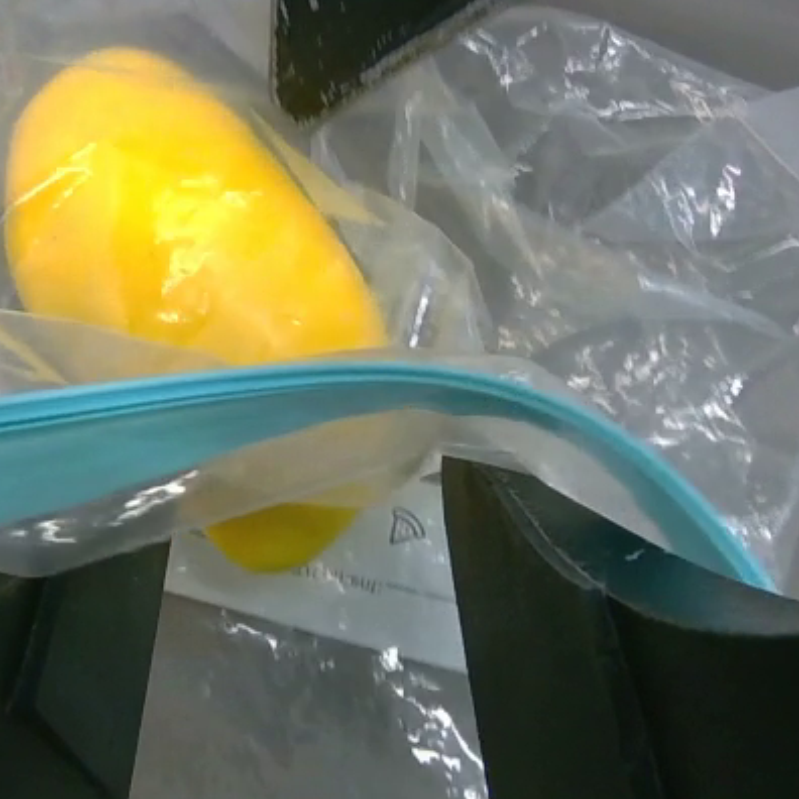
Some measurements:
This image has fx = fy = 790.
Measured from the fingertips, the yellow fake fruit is 5.0 centimetres away.
